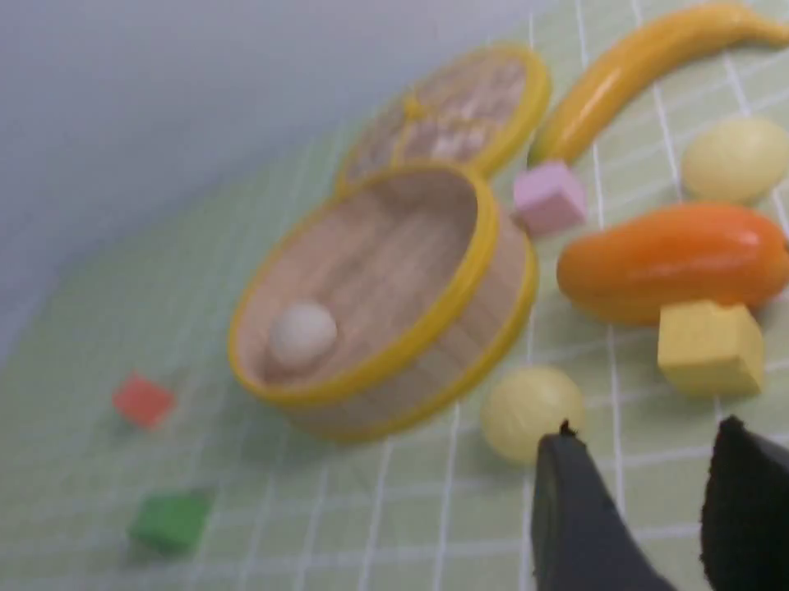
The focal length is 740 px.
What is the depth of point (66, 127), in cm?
93.1
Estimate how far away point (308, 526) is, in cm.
49.6
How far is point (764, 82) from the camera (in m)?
0.47
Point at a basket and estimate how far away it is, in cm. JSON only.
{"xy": [410, 255], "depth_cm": 56.3}
